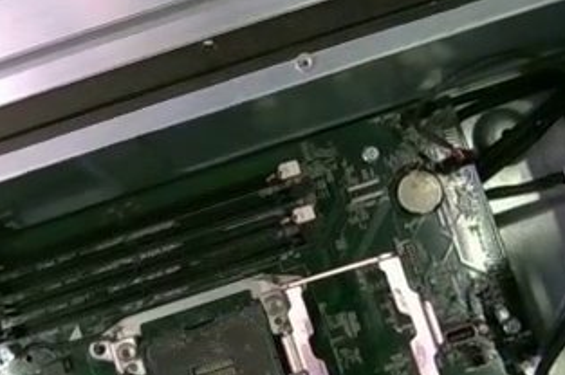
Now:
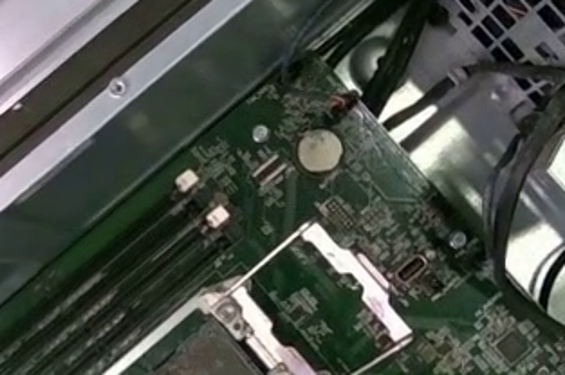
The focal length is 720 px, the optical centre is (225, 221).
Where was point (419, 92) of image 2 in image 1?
[529, 176]
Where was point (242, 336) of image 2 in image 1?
[280, 332]
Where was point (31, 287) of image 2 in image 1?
[105, 209]
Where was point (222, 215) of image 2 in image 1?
[309, 215]
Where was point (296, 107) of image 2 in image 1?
[413, 143]
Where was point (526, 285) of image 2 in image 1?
out of view
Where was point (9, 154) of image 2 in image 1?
[182, 83]
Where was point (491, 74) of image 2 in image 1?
out of view
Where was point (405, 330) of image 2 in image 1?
out of view
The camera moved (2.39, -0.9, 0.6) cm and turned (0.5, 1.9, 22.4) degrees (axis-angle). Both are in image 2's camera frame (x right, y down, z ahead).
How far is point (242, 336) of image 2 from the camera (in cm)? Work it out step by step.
Match in image 1: (280, 332)
Lens distortion: small
Without the rotation = (280, 332) rotated by (-0.5, -1.9, -22.4) degrees = (296, 313)
Parallax in x = 296 − 242 = 54 px
Pixels from centre = 296 − 225 = 71 px
Depth = (focal length × move right − pixels from centre × move ahead) / parallax = (720 × 2.39 − 71 × 0.6) / 54 = (1720.8 − 42.6) / 54 = 1678.2 / 54 = 31.1 cm
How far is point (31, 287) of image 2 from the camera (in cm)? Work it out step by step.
Match in image 1: (105, 209)
Lens distortion: small
Without the rotation = (105, 209) rotated by (-0.5, -1.9, -22.4) degrees = (87, 267)
Parallax in x = 87 − 31 = 56 px
Pixels from centre = 87 − 225 = -138 px
Depth = (focal length × move right − pixels from centre × move ahead) / parallax = (720 × 2.39 − (-138) × 0.6) / 56 = (1720.8 − (-82.8)) / 56 = 1803.6 / 56 = 32.2 cm
